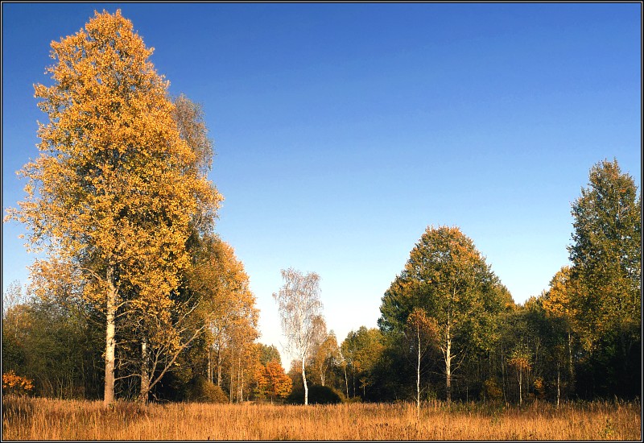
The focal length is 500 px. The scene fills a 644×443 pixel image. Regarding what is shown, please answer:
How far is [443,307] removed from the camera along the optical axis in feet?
115

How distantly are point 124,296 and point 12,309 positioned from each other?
2608 cm

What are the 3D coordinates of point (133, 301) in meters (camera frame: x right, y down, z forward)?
(-5.91, 2.51, 15.51)

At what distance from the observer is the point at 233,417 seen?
49.4 feet

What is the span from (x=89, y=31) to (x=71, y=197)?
596 cm

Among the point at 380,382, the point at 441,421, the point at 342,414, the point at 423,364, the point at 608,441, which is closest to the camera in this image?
the point at 608,441

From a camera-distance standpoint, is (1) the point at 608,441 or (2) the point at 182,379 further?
(2) the point at 182,379

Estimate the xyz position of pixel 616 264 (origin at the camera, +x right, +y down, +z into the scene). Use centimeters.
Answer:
(1526, 223, 2567)

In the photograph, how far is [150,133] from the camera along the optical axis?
53.1ft

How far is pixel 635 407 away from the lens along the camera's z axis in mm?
17719

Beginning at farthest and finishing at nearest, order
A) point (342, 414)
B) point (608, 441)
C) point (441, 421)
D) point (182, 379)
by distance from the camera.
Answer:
point (182, 379) > point (342, 414) > point (441, 421) > point (608, 441)

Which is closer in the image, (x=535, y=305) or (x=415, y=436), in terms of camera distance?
(x=415, y=436)

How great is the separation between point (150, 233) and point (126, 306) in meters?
3.04

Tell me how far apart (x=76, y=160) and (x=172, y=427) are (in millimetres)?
8700

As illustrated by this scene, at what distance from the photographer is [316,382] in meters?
66.6

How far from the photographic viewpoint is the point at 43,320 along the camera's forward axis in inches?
1139

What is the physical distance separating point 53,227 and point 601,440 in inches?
618

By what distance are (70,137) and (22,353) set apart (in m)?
20.6

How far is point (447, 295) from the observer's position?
1383 inches

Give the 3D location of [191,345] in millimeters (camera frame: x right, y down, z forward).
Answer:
(-6399, 6084, 24219)

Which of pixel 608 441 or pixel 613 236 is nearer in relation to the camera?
pixel 608 441

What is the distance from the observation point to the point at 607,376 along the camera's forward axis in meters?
28.0

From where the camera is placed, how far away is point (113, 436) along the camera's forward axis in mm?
11133
